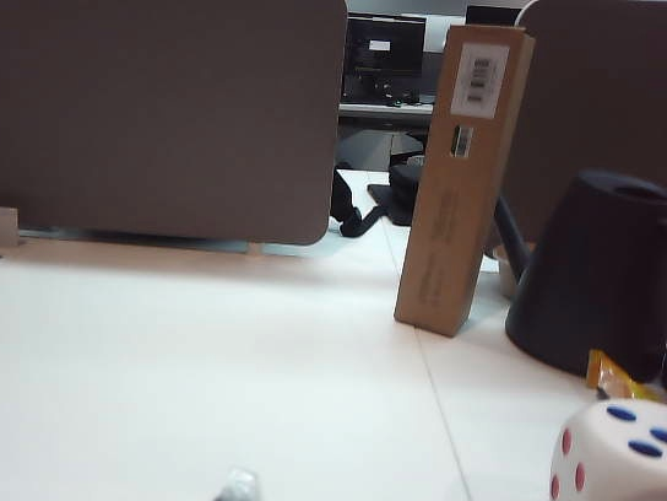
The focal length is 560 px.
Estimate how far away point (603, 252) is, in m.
0.488
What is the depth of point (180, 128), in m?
0.707
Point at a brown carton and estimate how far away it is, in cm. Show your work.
Position in the image: (459, 184)
Edge pixels: (424, 330), (494, 27)
Span in pixels = √((494 - 424)² + (330 - 27)²) = 311 px
Real span ≈ 28.8 cm
Depth = focal length · real span / span in pixels = 560 · 28.8 / 311 = 51.9 cm
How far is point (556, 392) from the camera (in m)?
0.491
